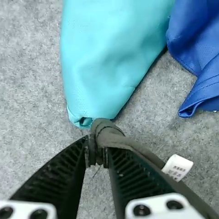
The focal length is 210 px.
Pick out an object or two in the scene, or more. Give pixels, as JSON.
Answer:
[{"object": "dark shirt", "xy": [114, 137]}]

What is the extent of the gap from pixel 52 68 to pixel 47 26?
0.041m

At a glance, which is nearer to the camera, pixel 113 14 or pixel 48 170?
pixel 48 170

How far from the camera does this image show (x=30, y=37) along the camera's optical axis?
0.640 feet

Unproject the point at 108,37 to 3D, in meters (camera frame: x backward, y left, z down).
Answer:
(-0.156, 0.001, -0.054)

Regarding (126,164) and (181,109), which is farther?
(181,109)

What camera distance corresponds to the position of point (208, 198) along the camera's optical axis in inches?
7.36

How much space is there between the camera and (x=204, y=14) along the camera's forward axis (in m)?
0.164

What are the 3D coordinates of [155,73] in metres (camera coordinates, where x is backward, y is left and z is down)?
(-0.192, -0.042, -0.033)

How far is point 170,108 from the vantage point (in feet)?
0.625

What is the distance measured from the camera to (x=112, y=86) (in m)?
0.170

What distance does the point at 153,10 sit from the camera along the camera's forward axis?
15.9cm

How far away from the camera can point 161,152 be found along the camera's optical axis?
0.189 m

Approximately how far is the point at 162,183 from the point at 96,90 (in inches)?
3.77

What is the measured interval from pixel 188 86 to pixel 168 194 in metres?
0.131

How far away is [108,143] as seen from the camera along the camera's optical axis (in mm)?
124

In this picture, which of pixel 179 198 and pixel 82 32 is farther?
pixel 82 32

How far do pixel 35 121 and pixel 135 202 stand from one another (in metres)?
0.143
